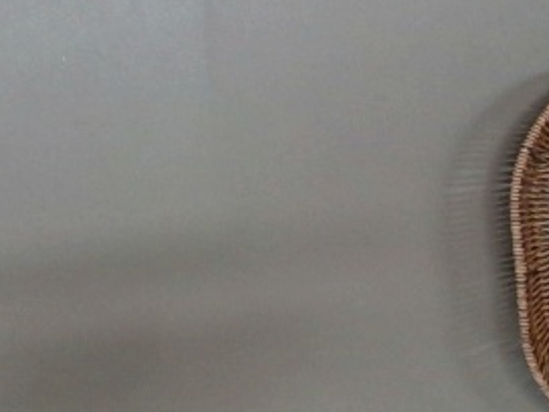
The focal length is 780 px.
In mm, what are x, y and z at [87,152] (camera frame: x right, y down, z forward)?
(-143, -41, 587)

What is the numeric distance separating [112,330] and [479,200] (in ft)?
1.014

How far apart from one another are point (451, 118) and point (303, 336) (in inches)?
8.18

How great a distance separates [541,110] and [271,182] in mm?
218

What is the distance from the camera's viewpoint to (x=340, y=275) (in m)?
0.636

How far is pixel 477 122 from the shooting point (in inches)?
25.11

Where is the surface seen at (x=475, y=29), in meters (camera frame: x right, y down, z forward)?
(0.154, -0.138, 0.627)

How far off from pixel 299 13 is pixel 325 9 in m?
0.021

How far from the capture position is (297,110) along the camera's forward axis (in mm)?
611

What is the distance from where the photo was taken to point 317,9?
60.3 cm

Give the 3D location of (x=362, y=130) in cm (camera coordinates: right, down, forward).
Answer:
(6.7, -5.9, 62.2)

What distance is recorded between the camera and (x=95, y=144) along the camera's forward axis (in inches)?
23.12

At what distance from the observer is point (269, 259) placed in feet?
2.045

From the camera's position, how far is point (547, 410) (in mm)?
679

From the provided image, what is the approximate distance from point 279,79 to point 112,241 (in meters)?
0.180

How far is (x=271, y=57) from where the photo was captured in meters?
0.601

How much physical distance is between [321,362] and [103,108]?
267 mm

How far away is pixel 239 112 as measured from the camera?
0.603 meters
